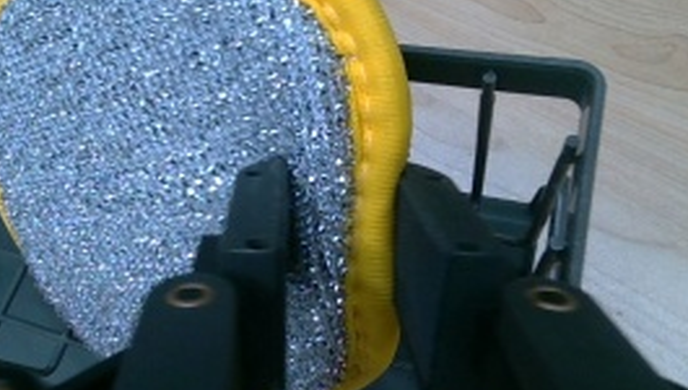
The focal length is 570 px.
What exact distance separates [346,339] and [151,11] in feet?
0.244

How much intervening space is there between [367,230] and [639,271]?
13.2 centimetres

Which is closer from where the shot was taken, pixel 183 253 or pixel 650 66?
pixel 183 253

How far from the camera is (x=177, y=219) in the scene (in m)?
0.109

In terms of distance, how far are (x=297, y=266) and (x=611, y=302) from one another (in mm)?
127

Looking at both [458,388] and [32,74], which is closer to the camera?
[458,388]

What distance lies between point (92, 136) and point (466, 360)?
0.297ft

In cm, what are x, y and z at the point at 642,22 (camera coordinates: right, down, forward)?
(11.7, -6.8, 23.2)

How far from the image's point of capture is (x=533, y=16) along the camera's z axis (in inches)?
9.52

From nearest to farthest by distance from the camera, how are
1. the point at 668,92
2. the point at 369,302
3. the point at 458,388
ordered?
the point at 458,388 < the point at 369,302 < the point at 668,92

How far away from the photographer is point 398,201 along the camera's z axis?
3.83 inches

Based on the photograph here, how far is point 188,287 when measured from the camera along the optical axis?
0.069 metres

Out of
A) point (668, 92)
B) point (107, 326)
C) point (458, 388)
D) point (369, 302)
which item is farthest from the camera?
point (668, 92)

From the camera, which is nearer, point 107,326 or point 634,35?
point 107,326

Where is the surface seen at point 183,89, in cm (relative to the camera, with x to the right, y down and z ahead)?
(-3.3, -2.2, 11.3)

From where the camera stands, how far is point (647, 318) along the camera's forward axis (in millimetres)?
186

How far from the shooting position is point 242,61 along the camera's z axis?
10.9 centimetres

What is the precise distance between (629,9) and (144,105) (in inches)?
8.05

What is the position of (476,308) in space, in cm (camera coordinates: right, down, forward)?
(1.7, 1.5, 7.6)

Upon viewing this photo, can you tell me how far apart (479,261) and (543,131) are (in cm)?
15.9

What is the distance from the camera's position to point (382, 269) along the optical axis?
0.331 feet

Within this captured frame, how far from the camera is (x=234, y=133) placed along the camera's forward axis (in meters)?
0.105

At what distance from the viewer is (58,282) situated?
128 millimetres
